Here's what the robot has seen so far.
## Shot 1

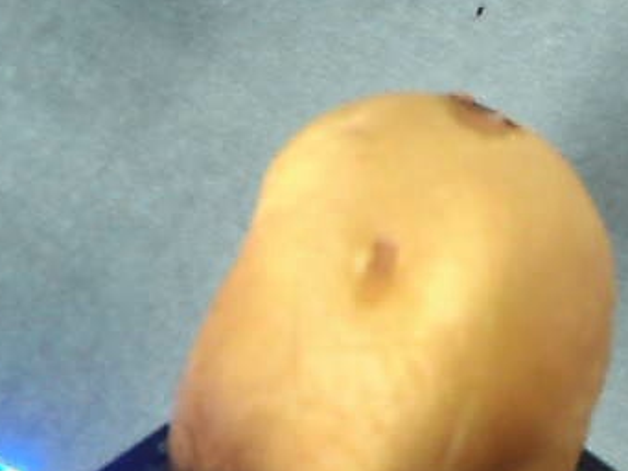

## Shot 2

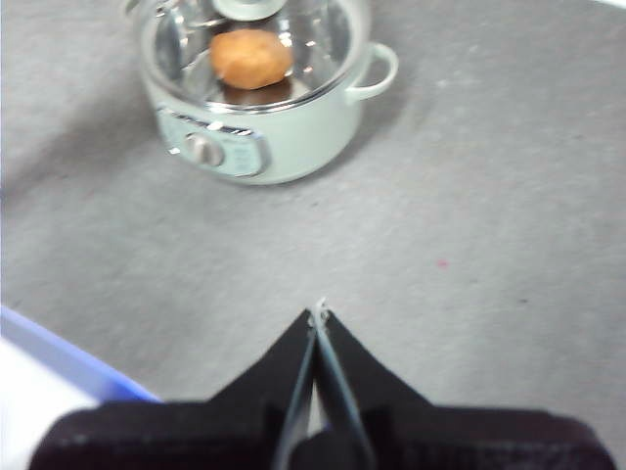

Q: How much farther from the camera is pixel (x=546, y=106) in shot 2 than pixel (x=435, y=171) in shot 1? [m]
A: 0.495
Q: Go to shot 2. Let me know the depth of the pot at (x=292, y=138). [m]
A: 0.441
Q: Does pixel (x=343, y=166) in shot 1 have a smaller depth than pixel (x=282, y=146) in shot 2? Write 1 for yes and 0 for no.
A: 1
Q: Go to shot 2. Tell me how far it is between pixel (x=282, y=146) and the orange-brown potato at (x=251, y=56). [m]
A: 0.118
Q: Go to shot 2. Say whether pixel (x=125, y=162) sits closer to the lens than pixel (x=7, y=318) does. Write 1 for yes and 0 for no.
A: 0
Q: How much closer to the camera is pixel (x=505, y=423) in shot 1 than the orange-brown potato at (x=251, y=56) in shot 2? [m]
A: 0.399
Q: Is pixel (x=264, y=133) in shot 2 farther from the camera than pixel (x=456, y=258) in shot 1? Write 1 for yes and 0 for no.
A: 1
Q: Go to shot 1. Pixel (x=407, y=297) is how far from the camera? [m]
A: 0.083
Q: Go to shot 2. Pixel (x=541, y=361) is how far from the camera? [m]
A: 0.435
